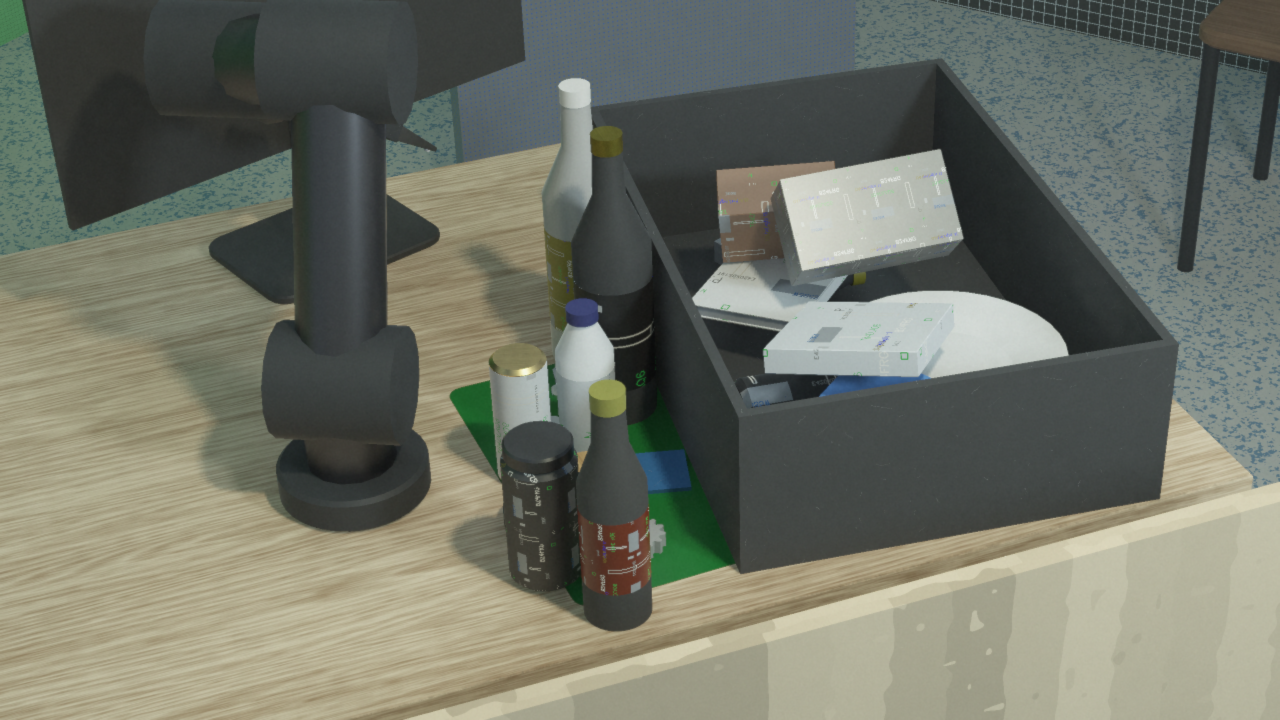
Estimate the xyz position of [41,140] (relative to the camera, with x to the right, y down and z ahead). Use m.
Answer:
(-1.199, -0.440, 4.367)

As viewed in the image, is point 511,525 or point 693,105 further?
point 693,105

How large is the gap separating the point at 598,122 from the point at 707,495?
0.479 m

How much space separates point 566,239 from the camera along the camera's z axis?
2130 mm

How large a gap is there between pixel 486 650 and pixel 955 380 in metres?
0.463

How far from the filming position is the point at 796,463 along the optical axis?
1.879 m

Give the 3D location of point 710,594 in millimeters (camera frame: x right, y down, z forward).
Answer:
(62, 206, 1910)

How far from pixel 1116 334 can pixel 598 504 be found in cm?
54.1

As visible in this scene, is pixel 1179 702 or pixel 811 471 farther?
pixel 811 471

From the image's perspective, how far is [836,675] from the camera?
1.494 metres

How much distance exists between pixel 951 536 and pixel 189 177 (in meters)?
0.887

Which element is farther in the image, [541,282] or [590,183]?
[541,282]

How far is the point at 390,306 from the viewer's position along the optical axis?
2.327 metres

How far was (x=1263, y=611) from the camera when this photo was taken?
162.0cm

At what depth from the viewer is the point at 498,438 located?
202.5 centimetres

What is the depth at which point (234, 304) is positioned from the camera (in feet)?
7.679

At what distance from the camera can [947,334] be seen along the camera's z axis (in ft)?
6.594
